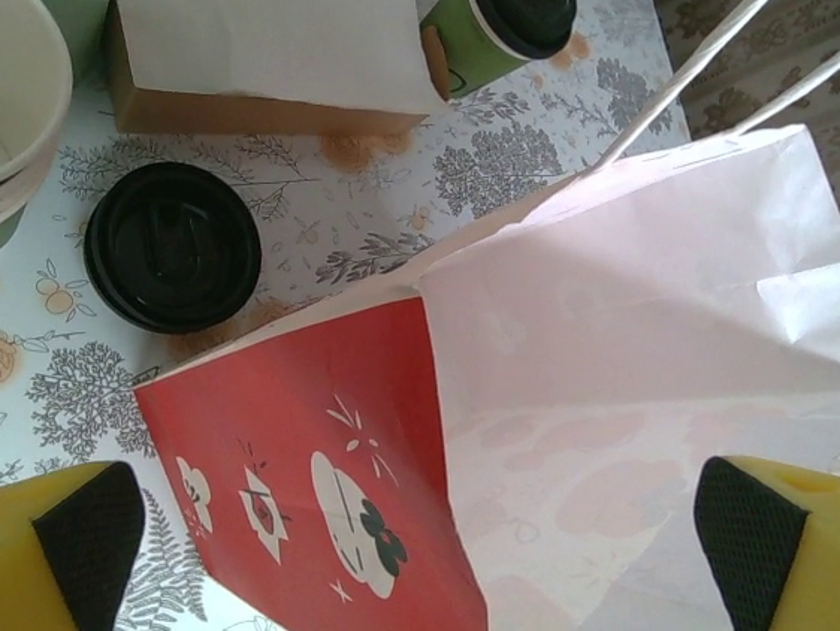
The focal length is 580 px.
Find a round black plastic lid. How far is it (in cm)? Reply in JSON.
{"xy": [171, 245], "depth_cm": 31.7}
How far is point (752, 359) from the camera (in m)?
0.257
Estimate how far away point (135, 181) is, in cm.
29.7
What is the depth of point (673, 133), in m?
0.677
